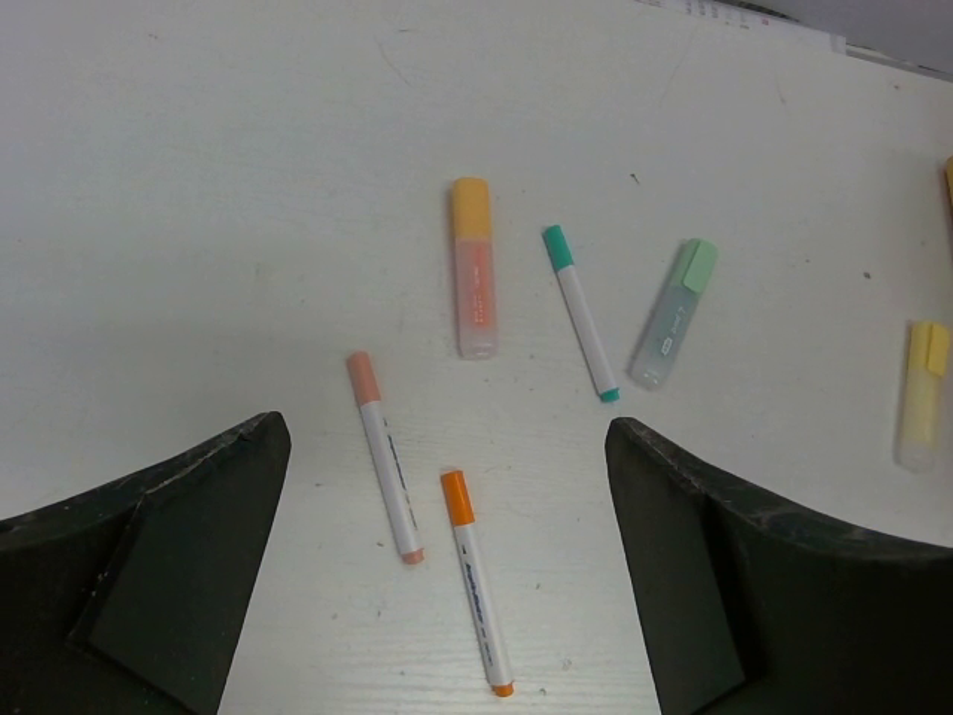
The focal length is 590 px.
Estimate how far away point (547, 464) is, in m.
0.36
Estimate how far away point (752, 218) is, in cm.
44.4
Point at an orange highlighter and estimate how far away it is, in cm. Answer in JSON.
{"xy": [471, 192], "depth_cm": 37.4}
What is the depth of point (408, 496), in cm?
33.3
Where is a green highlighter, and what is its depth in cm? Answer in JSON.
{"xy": [676, 306], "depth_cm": 39.2}
